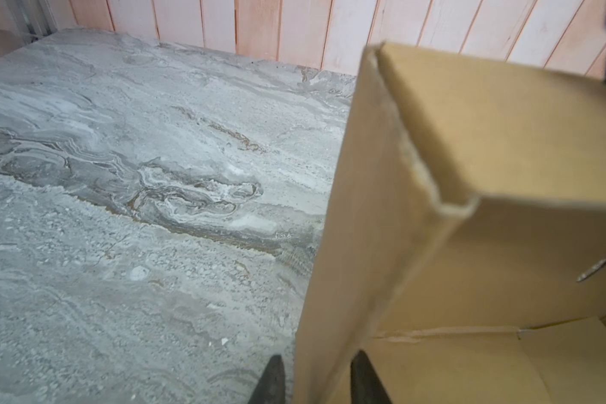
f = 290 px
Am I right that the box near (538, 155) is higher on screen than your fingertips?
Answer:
Yes.
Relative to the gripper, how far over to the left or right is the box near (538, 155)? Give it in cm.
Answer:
Right: 3.7 cm.
